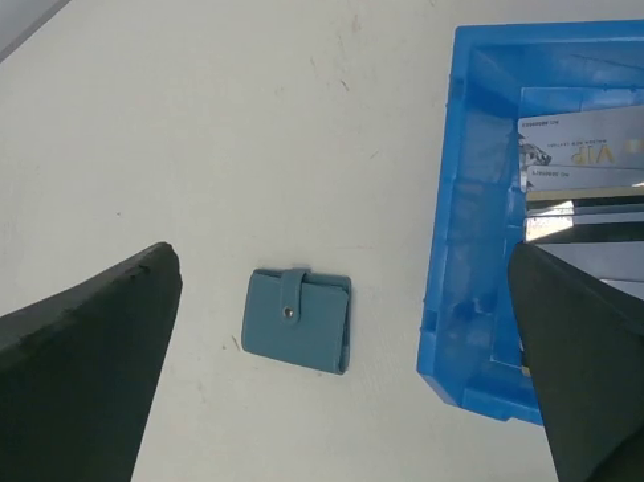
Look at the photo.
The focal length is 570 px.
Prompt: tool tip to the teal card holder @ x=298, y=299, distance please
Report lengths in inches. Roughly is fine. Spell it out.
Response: Fourteen inches

